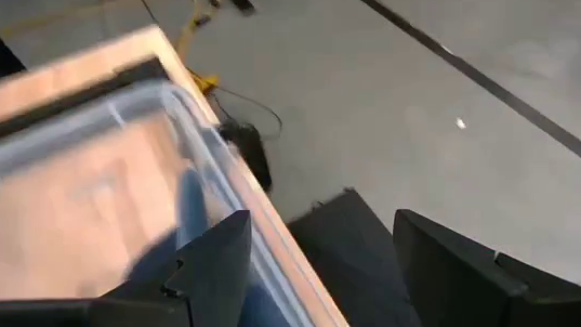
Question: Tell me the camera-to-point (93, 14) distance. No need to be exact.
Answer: Point (93, 14) sits about 88 in away.

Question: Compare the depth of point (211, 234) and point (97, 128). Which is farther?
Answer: I'd go with point (97, 128).

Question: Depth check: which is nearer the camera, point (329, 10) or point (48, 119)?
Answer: It looks like point (48, 119) is nearer.

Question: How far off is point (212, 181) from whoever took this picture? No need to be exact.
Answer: The camera is 8 in from point (212, 181).

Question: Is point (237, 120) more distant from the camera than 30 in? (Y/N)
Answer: Y.

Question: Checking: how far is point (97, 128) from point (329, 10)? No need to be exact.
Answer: I'd say 83 in.

